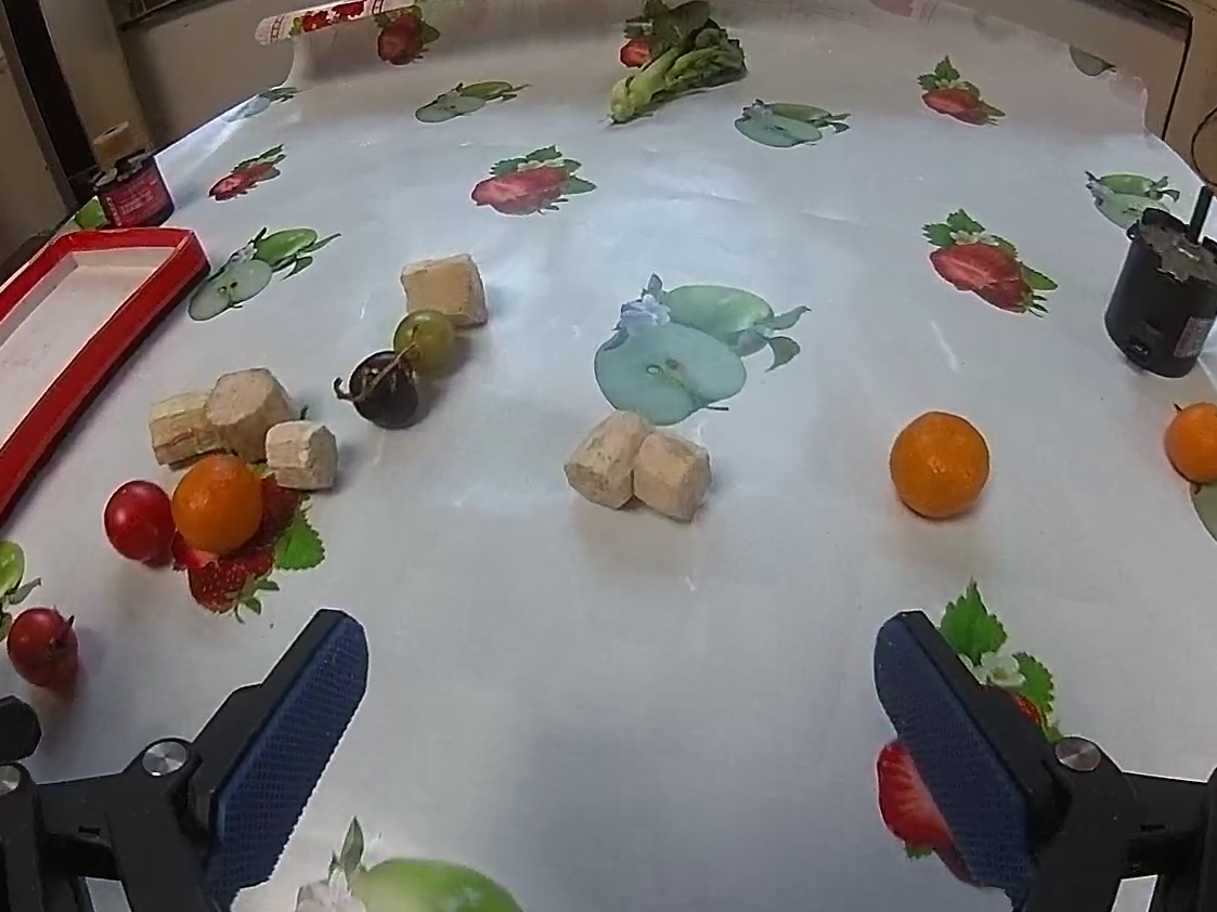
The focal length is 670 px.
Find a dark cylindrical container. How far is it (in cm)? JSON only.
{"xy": [1172, 288], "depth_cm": 22.0}
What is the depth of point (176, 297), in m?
0.34
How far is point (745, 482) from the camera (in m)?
0.23
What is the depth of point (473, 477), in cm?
23.6
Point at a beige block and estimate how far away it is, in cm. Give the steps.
Pixel: (599, 469)
Endpoints: (592, 500), (618, 412)
Span in the image = √((618 - 592)² + (500 - 412)²) = 92 px
Actual span ≈ 3.0 cm
Depth = focal length × actual span / span in the image = 670 × 3.0 / 92 = 21.8 cm
